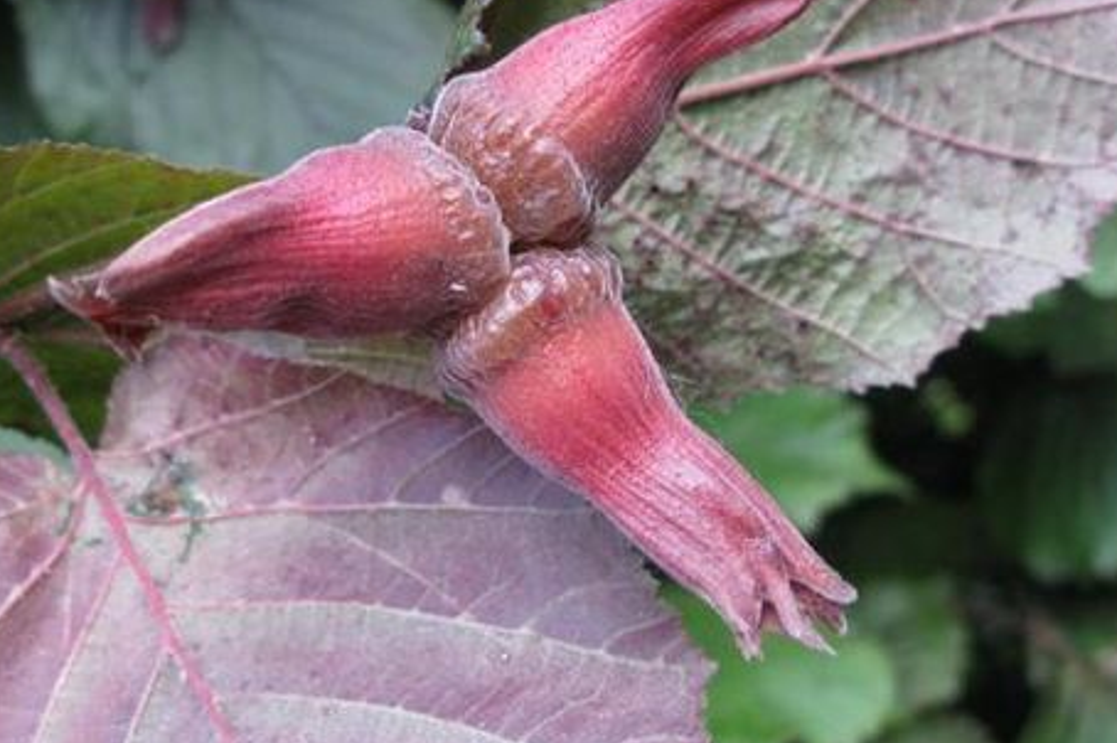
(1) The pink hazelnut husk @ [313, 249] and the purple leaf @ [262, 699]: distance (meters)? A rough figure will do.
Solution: about 0.06 meters
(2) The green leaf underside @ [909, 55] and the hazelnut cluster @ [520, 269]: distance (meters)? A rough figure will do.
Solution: about 0.08 meters
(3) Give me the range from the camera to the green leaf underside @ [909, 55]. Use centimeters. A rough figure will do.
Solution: about 31 centimeters
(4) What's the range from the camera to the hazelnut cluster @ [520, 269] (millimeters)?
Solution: about 254 millimeters
